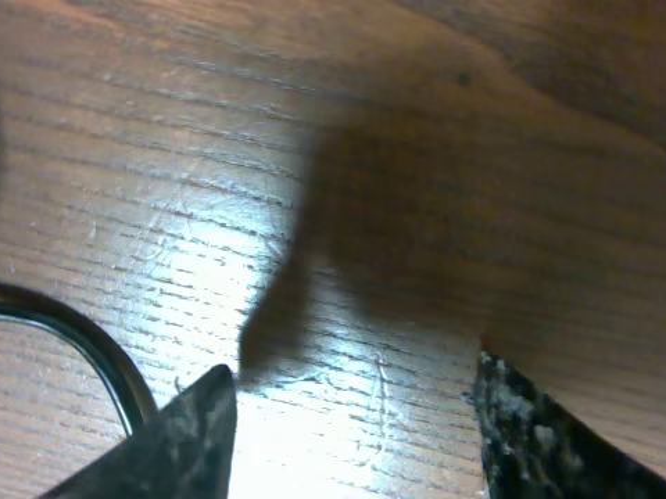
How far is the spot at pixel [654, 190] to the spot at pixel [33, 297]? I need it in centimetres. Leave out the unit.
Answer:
13.0
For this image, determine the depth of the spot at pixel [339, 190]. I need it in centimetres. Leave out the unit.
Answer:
8.7
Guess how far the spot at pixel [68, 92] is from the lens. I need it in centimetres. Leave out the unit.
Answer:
8.8
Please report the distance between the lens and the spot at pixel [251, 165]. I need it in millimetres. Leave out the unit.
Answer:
88
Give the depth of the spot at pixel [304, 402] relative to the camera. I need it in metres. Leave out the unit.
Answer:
0.102
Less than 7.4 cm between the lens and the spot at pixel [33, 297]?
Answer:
No.
